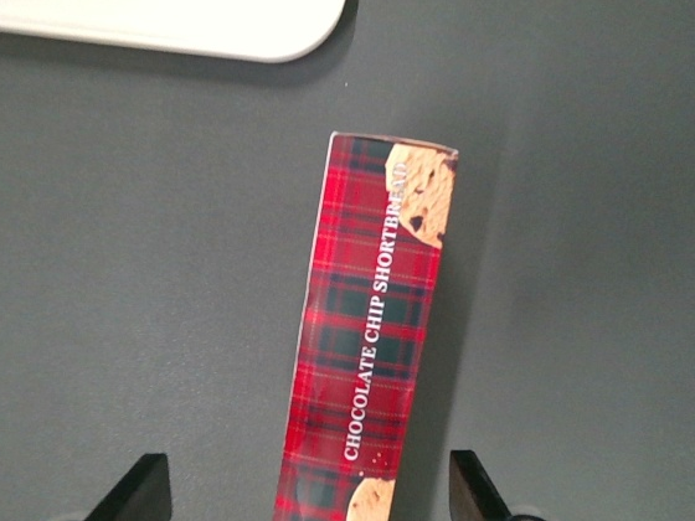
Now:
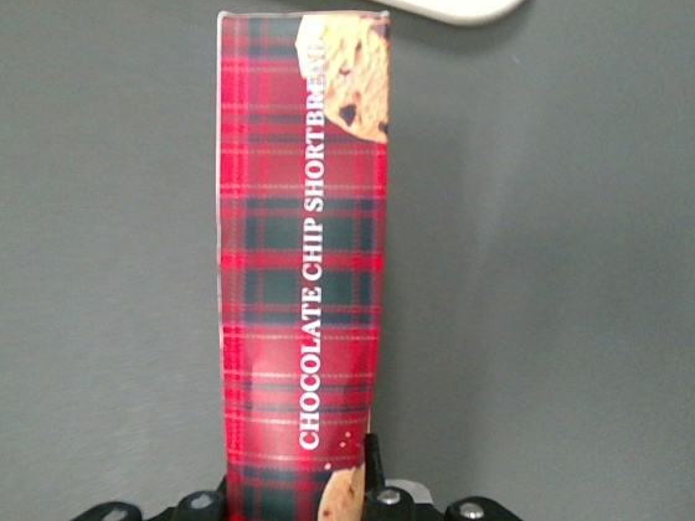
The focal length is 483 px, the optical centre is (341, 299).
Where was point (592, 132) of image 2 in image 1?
hidden
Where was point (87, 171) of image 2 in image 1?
out of view
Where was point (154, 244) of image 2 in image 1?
[57, 316]
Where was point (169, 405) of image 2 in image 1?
[95, 454]
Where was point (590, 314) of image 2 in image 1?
[456, 324]
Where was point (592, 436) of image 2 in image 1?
[474, 432]
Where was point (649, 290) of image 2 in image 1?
[510, 294]
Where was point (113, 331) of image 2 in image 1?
[36, 397]
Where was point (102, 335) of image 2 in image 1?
[27, 402]
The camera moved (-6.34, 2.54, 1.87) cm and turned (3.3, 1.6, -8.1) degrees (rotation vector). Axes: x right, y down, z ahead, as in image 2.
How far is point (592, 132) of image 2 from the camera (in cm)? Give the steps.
In image 1: hidden, so can't triangulate
Estimated depth: about 20.9 cm
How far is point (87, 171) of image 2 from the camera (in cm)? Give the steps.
In image 1: out of view, so can't triangulate
Estimated depth: about 21.0 cm
